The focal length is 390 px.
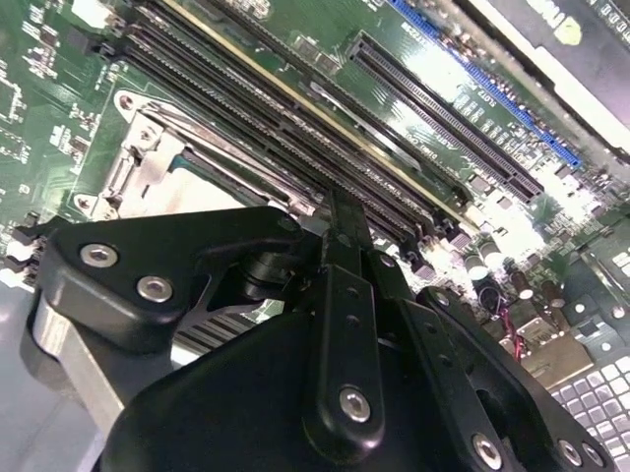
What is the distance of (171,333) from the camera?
0.233ft

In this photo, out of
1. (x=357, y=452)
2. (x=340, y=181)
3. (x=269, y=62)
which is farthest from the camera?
(x=340, y=181)

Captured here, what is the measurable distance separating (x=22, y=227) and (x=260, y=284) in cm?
13.1

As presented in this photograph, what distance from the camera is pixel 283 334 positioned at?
79 mm

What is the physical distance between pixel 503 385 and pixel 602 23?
0.08 m

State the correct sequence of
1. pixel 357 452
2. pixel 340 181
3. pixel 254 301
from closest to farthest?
pixel 357 452 → pixel 254 301 → pixel 340 181

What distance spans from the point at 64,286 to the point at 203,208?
0.338 ft

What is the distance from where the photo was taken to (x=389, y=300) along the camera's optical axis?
10.3 centimetres

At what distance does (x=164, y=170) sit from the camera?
0.520ft

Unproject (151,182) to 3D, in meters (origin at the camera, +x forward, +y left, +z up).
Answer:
(0.162, 0.068, 0.022)

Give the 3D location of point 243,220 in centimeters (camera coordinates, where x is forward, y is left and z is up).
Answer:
(10.4, 1.9, 0.4)

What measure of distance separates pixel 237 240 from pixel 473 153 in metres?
0.10

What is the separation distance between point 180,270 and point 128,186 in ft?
0.34

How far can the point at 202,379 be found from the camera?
0.205 ft

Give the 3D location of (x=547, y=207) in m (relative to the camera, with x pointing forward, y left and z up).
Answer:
(0.163, -0.099, 0.011)

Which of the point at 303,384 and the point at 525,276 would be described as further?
the point at 525,276

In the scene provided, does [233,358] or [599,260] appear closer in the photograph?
[233,358]

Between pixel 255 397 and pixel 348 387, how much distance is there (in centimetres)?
1.6

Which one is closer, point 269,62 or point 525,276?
point 269,62

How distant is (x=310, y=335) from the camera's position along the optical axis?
0.265 feet

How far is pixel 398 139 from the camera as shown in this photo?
14.9 centimetres

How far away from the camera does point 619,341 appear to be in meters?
0.16

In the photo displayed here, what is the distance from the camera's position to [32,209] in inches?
7.22
